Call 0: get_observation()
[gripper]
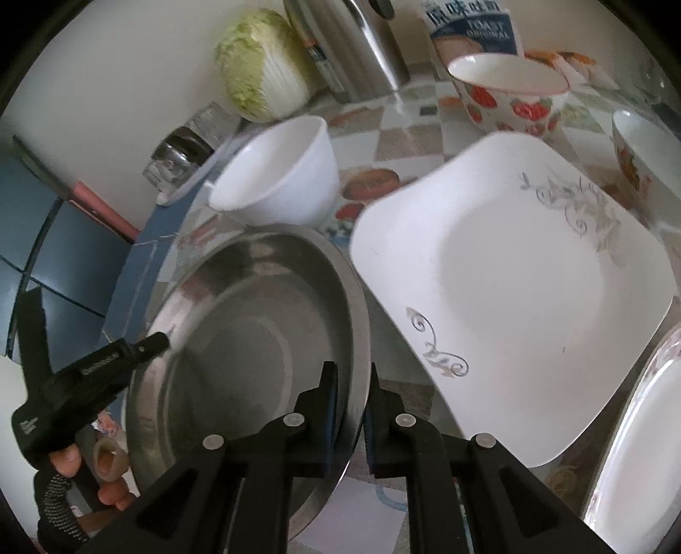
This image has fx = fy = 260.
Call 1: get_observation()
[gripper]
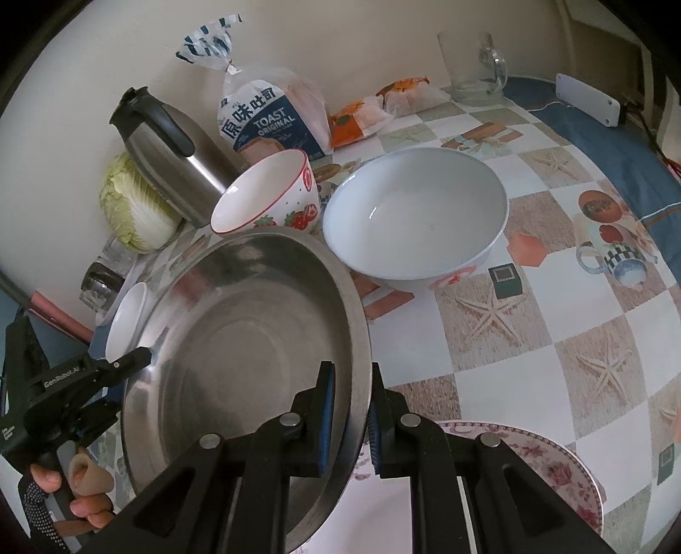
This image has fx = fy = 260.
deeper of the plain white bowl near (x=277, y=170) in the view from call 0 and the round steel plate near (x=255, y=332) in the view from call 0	The plain white bowl
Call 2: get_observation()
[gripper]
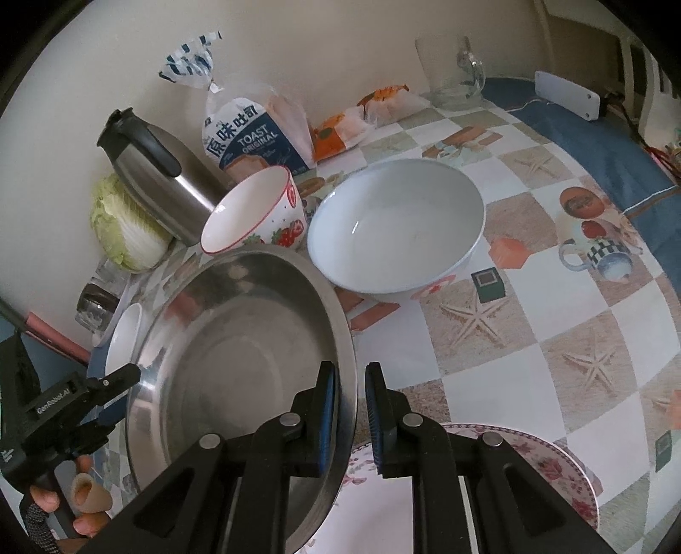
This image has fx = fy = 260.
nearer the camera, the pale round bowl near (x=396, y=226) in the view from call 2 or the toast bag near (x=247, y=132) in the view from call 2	The pale round bowl
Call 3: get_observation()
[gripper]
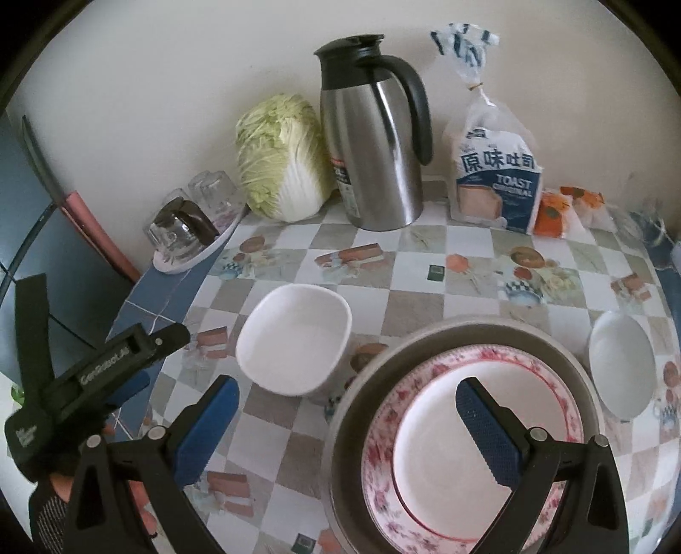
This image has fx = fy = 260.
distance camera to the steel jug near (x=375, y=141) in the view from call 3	274 mm
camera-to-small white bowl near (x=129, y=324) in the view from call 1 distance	275 mm
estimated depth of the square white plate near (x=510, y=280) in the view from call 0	127 mm
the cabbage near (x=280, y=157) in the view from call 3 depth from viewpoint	309 mm
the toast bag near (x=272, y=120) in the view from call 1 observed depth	263 mm
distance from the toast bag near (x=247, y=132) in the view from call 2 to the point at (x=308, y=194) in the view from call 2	121 mm
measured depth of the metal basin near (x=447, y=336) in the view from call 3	201 mm
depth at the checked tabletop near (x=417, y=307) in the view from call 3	290 mm
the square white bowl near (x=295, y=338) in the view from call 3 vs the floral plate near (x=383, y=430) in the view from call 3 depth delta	126 mm
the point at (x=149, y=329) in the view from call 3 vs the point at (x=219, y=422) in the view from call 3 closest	The point at (x=219, y=422) in the view from call 3
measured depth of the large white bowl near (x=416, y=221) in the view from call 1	173 mm
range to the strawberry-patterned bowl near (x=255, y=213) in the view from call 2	273 mm
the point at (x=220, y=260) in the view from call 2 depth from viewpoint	198 mm
